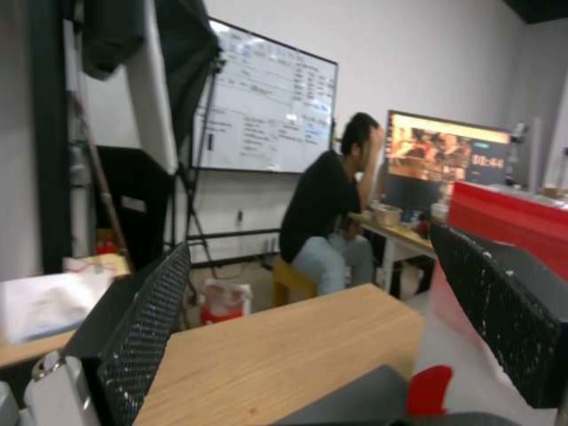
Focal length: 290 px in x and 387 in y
Measure the whiteboard seen at (265, 106) to the point at (294, 232), straight line. Answer in m. A rough figure will do.

1.1 metres

From the viewpoint of this shot, is the whiteboard seen at (265, 106) under 2 metres away? Answer yes or no.

No

I need the depth offset of the point at (273, 180) relative to the point at (13, 352), please. Answer in m. A rough figure will do.

2.6 metres

Which is further into the scene, the point at (294, 232) or the point at (271, 101)?

The point at (271, 101)

The point at (226, 257) is less than 6 metres from camera, true? Answer yes or no.

Yes

Work out how far the point at (275, 34) is from the camera's viewpoint. Answer in m. A rough figure will do.

2.5 metres

